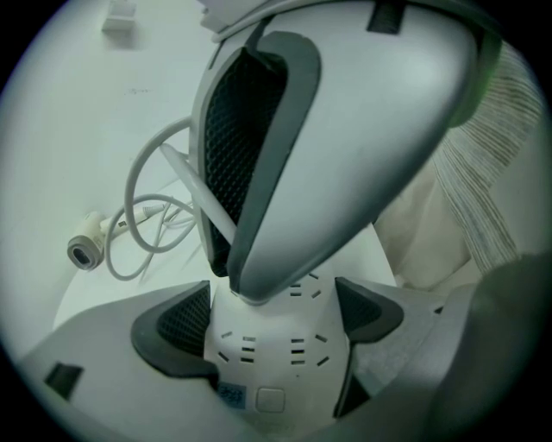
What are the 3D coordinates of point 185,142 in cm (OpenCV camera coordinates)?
(-32.1, -27.9, 37.0)

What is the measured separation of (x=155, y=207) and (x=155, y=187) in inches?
6.08

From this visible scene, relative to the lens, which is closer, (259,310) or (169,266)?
(259,310)

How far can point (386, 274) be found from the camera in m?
0.103

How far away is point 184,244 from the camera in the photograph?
6.04 inches

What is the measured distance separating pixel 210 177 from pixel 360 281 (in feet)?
0.324

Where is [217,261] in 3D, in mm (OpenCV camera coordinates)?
(-32, 23, 68)

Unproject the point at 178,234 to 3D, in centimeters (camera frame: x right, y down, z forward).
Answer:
(-14.5, 2.2, 17.0)

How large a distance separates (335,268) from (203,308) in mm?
114

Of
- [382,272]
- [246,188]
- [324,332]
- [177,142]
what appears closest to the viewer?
[324,332]

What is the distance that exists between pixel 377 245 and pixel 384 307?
0.414 feet

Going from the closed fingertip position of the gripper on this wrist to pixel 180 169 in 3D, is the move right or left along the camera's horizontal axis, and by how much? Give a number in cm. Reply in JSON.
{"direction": "left", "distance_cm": 4.5}

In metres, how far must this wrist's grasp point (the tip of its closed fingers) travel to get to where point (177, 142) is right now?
0.519

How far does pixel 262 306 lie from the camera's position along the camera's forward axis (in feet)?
0.214

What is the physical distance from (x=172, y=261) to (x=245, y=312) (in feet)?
0.432

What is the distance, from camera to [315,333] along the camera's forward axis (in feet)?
0.177

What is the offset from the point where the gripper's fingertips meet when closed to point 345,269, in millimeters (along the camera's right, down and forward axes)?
(61, -5, 4)

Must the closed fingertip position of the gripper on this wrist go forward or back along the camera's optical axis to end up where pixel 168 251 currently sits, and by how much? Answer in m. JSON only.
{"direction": "forward", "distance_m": 0.035}

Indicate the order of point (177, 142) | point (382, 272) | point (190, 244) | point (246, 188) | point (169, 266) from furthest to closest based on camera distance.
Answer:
point (177, 142) → point (190, 244) → point (169, 266) → point (382, 272) → point (246, 188)

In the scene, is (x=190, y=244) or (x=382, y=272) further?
(x=190, y=244)

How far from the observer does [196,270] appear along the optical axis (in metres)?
0.125

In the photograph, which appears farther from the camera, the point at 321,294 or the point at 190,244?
the point at 190,244

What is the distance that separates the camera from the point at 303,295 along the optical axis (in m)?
0.069

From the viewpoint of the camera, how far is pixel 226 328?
2.24 inches

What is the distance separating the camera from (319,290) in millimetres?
70

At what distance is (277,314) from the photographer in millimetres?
62

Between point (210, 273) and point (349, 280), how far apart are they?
0.126 meters
